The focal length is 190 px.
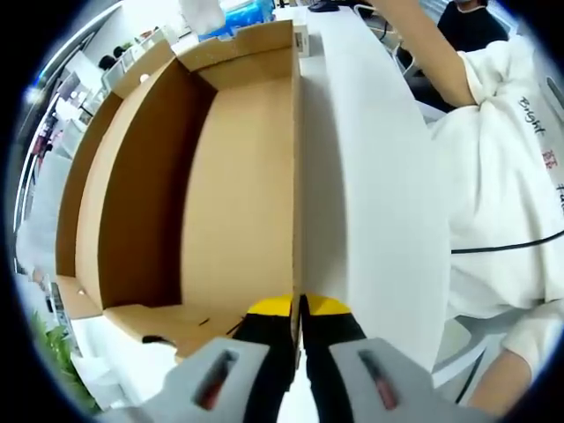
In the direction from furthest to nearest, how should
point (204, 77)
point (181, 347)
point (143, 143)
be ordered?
point (204, 77) > point (143, 143) > point (181, 347)

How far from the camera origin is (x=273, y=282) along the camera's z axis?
5.75 inches

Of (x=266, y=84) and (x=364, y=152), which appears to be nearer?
(x=364, y=152)

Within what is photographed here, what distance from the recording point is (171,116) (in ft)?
0.513

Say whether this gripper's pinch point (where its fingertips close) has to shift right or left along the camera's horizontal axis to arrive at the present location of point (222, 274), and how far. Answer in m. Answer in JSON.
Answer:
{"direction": "left", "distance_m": 0.062}

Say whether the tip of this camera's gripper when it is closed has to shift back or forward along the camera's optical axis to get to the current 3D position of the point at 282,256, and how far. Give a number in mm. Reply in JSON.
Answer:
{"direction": "forward", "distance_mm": 26}

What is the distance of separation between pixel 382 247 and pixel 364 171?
2.82 inches

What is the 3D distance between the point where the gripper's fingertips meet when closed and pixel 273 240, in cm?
4.4

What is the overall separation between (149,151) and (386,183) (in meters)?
0.235

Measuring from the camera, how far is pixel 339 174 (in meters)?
0.166

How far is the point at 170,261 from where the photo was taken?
0.162 m

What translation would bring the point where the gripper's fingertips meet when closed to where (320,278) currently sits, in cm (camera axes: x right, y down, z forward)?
(2.4, 0.4, 2.4)

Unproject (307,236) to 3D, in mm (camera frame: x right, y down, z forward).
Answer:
(11, 20, 158)

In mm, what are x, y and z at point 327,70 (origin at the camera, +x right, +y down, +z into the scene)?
(46, -199, 201)

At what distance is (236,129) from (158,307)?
0.662 ft

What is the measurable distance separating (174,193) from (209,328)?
0.481ft

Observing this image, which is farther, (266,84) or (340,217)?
(266,84)

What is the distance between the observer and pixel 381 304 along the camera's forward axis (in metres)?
0.136

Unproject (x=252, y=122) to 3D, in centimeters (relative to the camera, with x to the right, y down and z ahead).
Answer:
(-4.7, -10.0, 18.4)

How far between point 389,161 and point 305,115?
0.334 ft

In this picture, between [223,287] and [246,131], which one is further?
[246,131]

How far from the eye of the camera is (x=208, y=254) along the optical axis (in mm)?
159

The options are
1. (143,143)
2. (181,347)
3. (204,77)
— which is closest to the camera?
(181,347)

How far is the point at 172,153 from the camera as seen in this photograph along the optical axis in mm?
165

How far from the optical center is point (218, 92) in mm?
210

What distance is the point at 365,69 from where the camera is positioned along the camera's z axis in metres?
0.196
